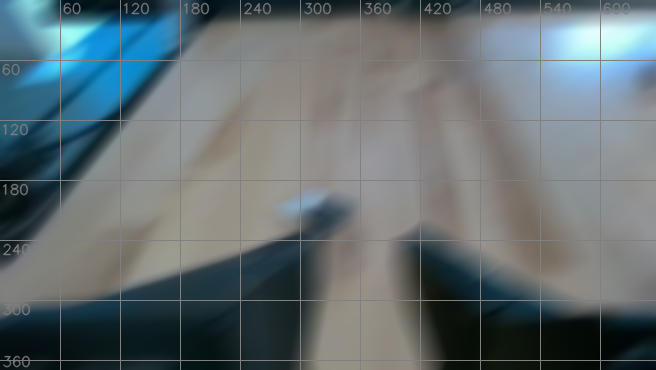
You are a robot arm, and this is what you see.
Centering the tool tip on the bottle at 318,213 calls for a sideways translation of 2.2 centimeters left.
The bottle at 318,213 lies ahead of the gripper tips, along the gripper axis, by 12.3 centimeters.
